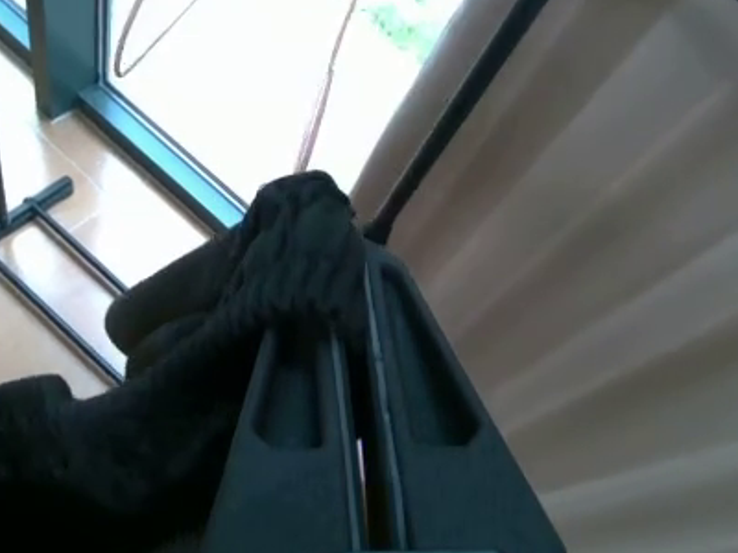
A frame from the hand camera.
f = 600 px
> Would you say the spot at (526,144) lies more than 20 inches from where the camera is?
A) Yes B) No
A) Yes
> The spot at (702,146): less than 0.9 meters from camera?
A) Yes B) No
A) Yes
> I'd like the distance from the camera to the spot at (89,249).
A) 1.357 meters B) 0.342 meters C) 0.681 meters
A) 1.357 meters
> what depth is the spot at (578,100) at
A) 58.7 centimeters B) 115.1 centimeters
A) 58.7 centimeters
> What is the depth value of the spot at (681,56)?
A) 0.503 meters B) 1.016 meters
A) 0.503 meters
